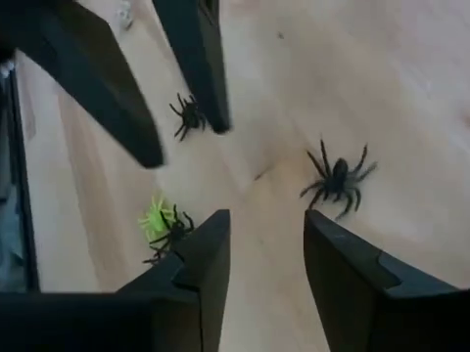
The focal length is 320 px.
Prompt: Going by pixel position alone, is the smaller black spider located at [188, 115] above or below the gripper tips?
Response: above

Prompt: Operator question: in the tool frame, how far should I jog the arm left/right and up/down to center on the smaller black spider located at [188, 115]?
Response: left: 4.4 cm, up: 2.0 cm

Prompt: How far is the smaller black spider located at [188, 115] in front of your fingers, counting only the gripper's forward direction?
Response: around 9.8 cm

